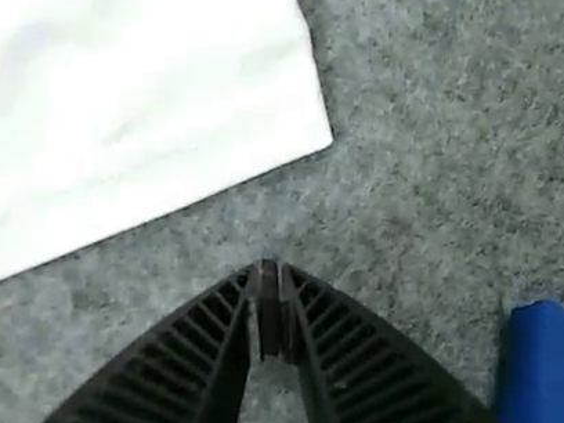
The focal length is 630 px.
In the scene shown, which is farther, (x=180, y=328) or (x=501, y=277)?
(x=501, y=277)

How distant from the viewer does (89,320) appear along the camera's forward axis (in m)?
0.138

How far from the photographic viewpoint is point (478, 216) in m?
0.150

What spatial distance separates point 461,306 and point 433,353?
13mm

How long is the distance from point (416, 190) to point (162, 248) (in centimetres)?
6.0

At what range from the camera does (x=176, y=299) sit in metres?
0.141

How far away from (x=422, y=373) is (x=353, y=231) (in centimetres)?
5.4

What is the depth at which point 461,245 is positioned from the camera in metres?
0.150

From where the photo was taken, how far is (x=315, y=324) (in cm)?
11.0

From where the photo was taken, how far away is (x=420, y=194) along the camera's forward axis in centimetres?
14.7

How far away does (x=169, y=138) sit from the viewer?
0.135 metres

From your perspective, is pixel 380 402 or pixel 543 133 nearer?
pixel 380 402

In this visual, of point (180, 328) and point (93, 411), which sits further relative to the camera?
point (180, 328)

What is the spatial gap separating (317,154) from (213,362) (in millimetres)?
58

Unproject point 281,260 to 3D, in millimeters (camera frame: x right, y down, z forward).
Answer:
(0, 11, 143)

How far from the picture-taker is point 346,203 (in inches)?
5.69

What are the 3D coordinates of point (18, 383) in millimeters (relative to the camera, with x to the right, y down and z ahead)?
(-55, 36, 137)
